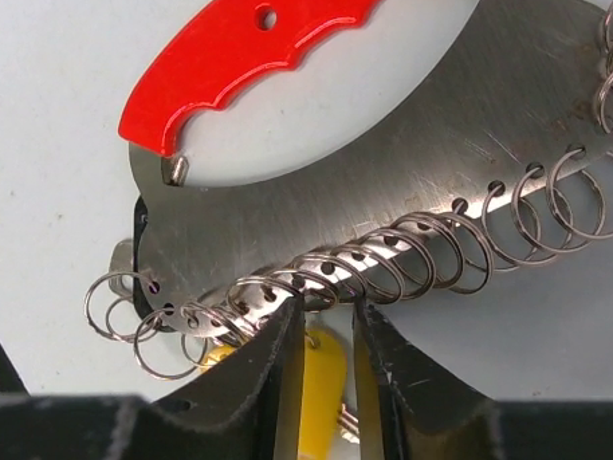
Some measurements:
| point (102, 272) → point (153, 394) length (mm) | 47 |
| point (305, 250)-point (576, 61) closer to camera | point (576, 61) |
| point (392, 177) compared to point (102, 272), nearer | point (392, 177) |
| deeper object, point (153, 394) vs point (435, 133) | point (153, 394) |
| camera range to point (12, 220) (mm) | 204 |
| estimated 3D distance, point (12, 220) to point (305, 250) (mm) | 120 |
